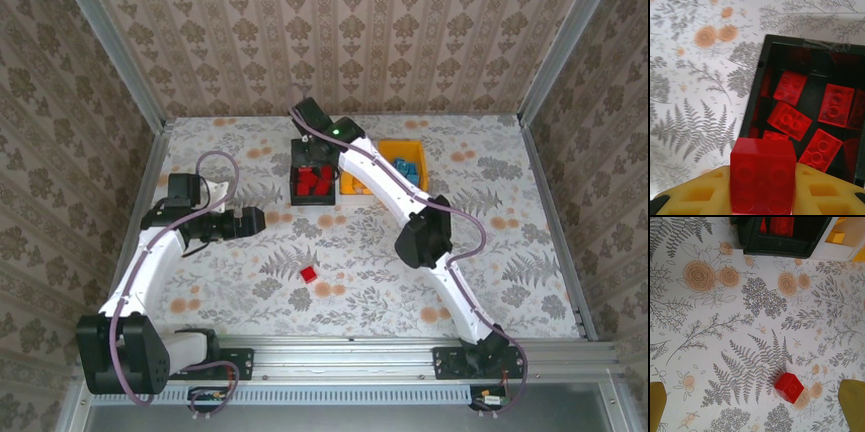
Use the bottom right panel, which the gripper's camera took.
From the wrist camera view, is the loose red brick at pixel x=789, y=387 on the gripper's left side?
No.

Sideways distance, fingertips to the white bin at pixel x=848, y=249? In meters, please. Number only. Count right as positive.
0.178

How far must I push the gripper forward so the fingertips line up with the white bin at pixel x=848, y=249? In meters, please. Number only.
0.273

